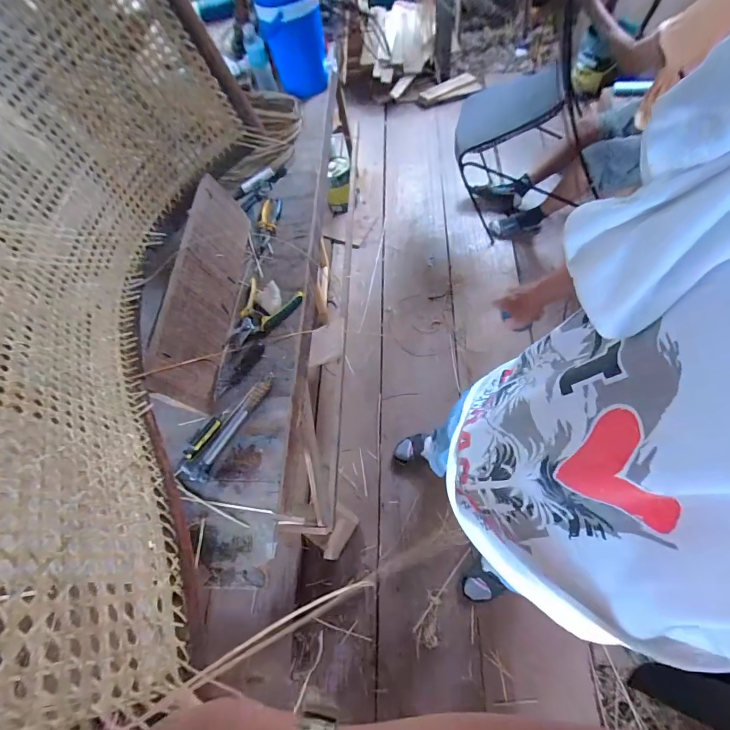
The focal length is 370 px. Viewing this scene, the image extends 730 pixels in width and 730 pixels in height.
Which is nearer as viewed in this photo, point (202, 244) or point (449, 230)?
point (202, 244)

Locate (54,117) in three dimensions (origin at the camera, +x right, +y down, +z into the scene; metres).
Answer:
(-0.504, -0.403, 0.605)

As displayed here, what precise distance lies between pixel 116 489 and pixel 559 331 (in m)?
0.469

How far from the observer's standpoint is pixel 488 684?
3.470 ft

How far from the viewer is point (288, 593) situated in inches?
45.41

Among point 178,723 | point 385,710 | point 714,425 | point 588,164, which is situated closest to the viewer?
point 714,425

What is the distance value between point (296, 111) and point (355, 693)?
1644 millimetres

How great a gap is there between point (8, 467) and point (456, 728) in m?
0.413

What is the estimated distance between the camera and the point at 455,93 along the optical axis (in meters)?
1.853

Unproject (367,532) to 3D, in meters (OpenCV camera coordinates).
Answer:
(0.008, 0.555, 1.239)

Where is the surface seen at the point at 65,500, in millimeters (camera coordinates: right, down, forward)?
(-278, 126, 346)

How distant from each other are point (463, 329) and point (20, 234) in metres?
1.304

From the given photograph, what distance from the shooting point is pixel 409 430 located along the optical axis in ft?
4.495

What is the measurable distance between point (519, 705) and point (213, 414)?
1.149 meters

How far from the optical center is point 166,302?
2.184 ft

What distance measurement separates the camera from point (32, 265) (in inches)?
19.94

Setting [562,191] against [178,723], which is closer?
[178,723]

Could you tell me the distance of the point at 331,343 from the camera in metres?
1.296

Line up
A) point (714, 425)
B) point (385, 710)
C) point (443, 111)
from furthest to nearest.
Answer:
point (443, 111) → point (385, 710) → point (714, 425)

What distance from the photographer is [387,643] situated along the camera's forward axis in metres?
1.106

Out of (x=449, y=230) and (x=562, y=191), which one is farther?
(x=449, y=230)

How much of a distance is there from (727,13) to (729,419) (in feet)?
5.148

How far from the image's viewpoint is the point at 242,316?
0.810m
